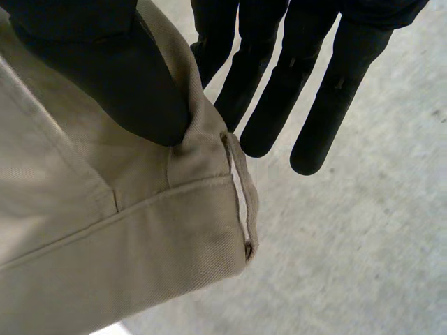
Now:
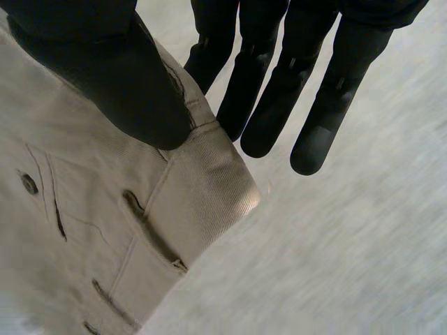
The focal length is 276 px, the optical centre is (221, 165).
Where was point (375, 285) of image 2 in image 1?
[392, 285]
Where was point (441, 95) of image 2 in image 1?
[429, 84]
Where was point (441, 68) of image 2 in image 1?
[424, 58]
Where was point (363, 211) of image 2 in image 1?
[367, 212]
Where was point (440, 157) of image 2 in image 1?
[438, 147]
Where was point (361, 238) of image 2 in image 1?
[369, 240]
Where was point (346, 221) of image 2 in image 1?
[351, 225]
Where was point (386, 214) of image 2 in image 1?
[391, 212]
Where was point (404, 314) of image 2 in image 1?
[428, 312]
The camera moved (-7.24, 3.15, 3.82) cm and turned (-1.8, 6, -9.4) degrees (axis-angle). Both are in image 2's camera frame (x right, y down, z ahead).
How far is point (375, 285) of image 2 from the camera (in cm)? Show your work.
Same point in image 1: (392, 285)
Lens distortion: small
Corrected for the turn = (392, 285) rotated by (1.8, -6, 9.4) degrees = (333, 291)
Shift in x = 333 - 375 = -42 px
Pixels from centre = 333 - 221 = 112 px
Depth = (focal length * move right - pixels from centre * move ahead) / shift = (276 * (-7.24) - 112 * 3.82) / (-42) = (-1998.24 - 427.84) / (-42) = -2426.08 / (-42) = 57.8 cm
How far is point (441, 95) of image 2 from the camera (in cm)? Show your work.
Same point in image 1: (429, 84)
Lens distortion: small
Corrected for the turn = (429, 84) rotated by (1.8, -6, 9.4) degrees = (398, 111)
Shift in x = 398 - 441 = -43 px
Pixels from centre = 398 - 221 = 177 px
Depth = (focal length * move right - pixels from centre * move ahead) / shift = (276 * (-7.24) - 177 * 3.82) / (-43) = (-1998.24 - 676.14) / (-43) = -2674.38 / (-43) = 62.2 cm
